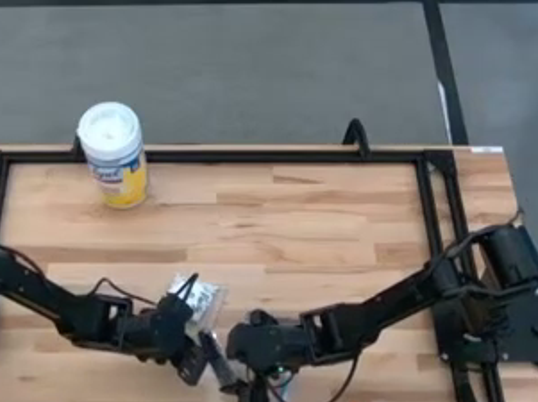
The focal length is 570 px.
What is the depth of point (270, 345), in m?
0.81
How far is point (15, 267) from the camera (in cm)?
71.9
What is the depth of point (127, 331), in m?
0.84
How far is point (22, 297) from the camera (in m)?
0.74
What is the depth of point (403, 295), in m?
0.73
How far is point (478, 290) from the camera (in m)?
0.68
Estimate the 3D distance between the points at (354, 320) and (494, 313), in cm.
24.4
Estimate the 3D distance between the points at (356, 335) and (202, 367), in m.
0.25
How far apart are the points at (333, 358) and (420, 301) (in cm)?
16.1
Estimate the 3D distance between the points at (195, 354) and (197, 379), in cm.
4.0
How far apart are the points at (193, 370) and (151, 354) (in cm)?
7.6
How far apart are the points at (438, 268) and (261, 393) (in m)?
0.35
